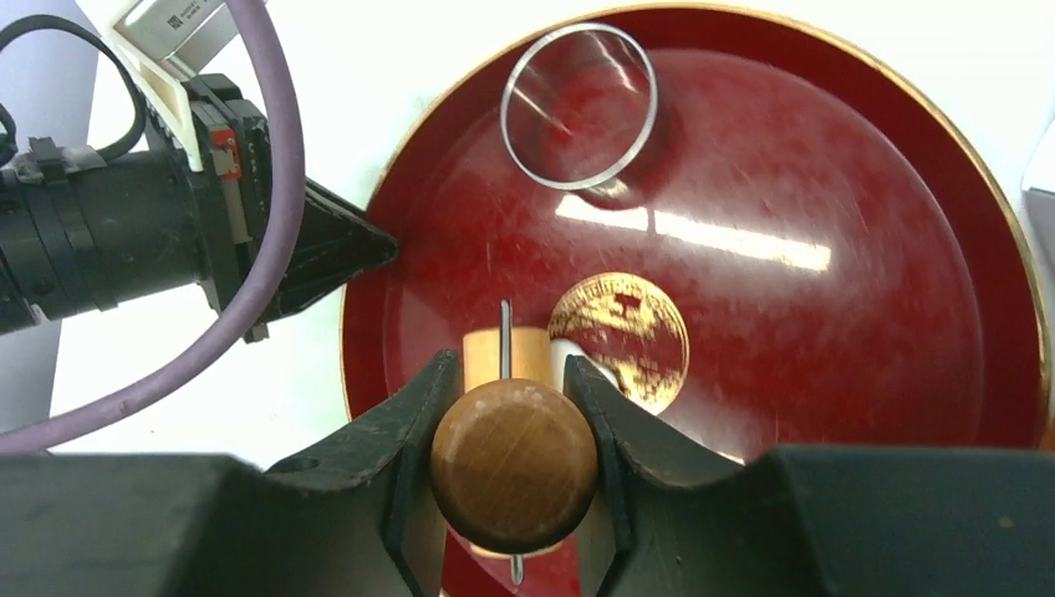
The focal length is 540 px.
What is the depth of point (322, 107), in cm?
34.6
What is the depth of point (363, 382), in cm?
30.6
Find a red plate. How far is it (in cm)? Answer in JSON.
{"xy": [870, 342], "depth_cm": 21.2}
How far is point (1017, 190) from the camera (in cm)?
19.4
